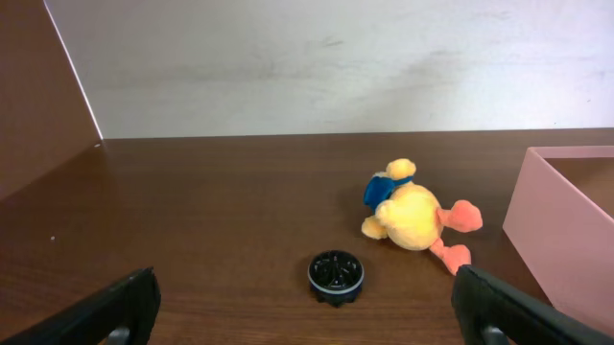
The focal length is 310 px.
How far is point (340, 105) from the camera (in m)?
0.60
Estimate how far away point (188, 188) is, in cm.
48.1
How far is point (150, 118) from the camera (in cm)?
64.9
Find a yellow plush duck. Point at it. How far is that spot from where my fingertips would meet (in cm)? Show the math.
Where the fingertips would meet: at (305, 283), depth ≈ 9.5 cm
Yellow plush duck: at (410, 218), depth ≈ 30.4 cm
Ahead = object depth - fingertip depth = 30.4 - 9.5 = 20.9 cm
Right of the fingertips ≈ 10.1 cm
Down from the fingertips ≈ 1.1 cm
Total distance = √(ahead² + right² + down²) = √(20.9² + 10.1² + 1.1²) = 23.2 cm
